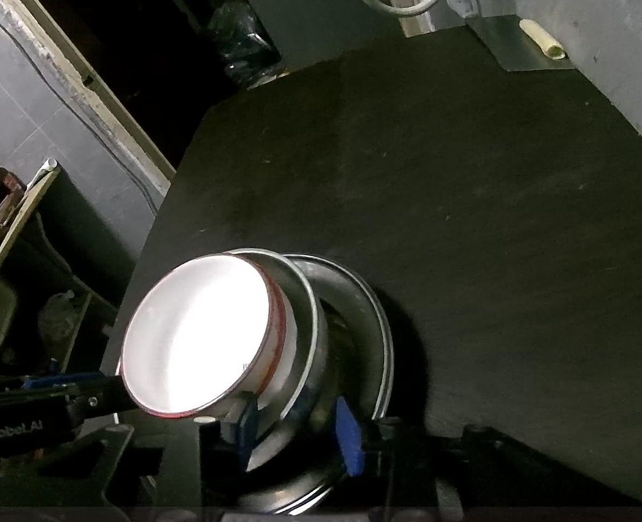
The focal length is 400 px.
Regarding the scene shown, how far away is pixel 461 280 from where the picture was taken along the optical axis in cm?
22.0

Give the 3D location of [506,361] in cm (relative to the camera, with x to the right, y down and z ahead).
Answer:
(9.2, 4.8, 17.9)

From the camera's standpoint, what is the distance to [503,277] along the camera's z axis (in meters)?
0.210

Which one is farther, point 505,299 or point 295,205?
point 295,205

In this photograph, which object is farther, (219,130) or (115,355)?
(219,130)

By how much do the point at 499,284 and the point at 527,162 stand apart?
0.361 ft

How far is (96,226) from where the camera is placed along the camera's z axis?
1.087 metres

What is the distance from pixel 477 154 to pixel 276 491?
263 millimetres

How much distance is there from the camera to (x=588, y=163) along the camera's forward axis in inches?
9.29

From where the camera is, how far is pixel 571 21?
0.277m

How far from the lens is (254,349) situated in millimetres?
138

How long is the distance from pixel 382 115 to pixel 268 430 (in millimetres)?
318

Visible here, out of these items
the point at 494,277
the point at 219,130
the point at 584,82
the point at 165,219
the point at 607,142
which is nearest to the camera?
the point at 494,277

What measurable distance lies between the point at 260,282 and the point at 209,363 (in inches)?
1.45

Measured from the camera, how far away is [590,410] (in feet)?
0.476

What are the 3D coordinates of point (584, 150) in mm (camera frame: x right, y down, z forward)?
(197, -86, 244)

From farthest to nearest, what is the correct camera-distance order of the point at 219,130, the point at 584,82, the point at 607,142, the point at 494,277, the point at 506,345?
the point at 219,130, the point at 584,82, the point at 607,142, the point at 494,277, the point at 506,345

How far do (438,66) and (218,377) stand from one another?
15.89 inches

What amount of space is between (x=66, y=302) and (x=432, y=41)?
3.930 feet

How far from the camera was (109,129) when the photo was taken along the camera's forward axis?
0.850m

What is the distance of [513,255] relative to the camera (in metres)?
0.217

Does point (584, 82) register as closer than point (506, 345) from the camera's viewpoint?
No

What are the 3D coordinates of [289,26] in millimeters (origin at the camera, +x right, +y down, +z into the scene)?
(-78, -672, 1006)
